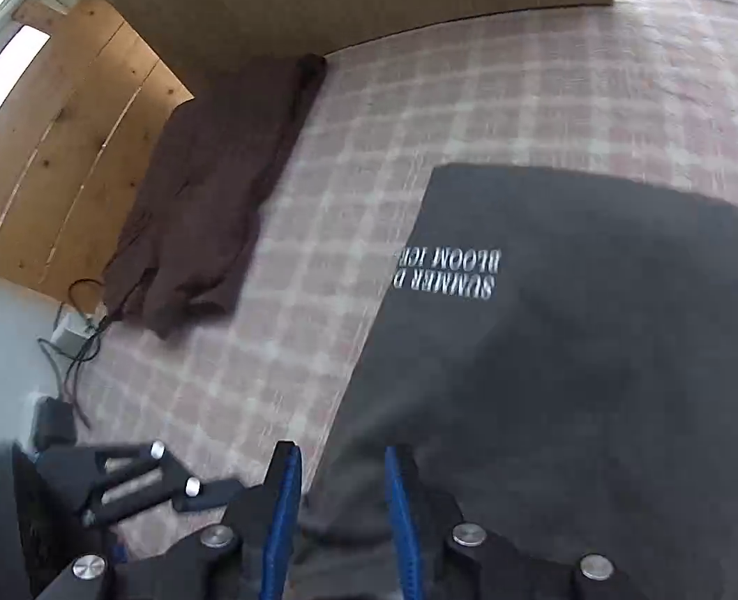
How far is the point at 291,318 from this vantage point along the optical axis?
29.1 cm

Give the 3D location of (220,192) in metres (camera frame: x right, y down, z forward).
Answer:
(-0.137, -0.102, 0.375)

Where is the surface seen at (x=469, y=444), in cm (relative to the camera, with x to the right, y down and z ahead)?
(4.7, 6.5, 18.5)

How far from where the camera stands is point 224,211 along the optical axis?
0.362 meters

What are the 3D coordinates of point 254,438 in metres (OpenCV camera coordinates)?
(-0.076, 0.091, 0.267)

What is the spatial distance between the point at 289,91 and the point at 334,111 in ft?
0.239

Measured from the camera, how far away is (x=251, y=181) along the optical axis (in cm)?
36.5

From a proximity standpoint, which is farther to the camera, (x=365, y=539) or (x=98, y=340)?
(x=98, y=340)

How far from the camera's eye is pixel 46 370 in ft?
1.654

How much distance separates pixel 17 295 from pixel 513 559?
66.4cm

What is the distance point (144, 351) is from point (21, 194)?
1.103 ft

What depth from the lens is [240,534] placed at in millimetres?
73

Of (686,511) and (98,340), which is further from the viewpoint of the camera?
(98,340)

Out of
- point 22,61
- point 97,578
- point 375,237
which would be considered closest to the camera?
point 97,578

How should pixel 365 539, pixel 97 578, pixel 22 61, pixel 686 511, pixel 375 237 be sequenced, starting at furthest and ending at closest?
pixel 22 61
pixel 375 237
pixel 365 539
pixel 686 511
pixel 97 578

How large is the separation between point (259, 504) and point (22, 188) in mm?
617

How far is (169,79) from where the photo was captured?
0.582 m

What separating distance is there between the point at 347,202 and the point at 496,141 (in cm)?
11.4

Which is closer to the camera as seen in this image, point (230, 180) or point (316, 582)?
point (316, 582)

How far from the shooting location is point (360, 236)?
0.285m

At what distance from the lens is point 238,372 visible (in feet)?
0.980

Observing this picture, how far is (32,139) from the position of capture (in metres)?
0.438

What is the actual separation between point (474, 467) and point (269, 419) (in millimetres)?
142
